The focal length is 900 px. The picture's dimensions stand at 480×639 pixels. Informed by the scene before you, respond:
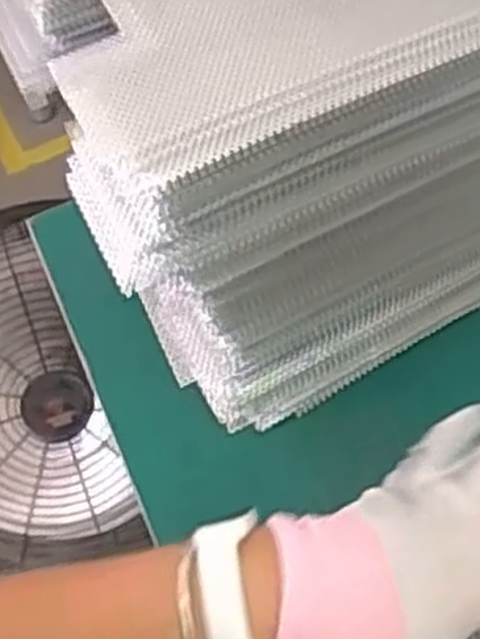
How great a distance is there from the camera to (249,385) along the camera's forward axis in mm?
527

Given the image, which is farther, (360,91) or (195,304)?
(195,304)

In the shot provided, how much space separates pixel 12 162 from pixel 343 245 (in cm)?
174.1

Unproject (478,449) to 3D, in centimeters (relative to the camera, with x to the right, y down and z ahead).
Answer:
(12.0, 6.4, 46.0)

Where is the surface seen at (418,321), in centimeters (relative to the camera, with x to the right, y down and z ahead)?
(11.0, 0.0, 55.4)

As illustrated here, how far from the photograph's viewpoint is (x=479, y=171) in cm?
47.9

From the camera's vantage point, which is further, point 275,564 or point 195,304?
point 195,304

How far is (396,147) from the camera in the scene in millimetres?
449

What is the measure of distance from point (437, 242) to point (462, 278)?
0.150 feet

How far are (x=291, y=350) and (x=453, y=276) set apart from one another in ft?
0.36

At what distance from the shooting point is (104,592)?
0.43 m

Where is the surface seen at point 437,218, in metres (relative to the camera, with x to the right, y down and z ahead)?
(0.110, -0.056, 0.494)

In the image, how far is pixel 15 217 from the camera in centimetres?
110.8

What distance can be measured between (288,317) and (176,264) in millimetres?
84

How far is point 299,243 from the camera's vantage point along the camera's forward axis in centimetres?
45.3

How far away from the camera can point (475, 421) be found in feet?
1.58

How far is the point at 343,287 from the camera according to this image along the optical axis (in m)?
0.50

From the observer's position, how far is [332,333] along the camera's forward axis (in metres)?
0.52

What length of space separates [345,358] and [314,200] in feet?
0.43
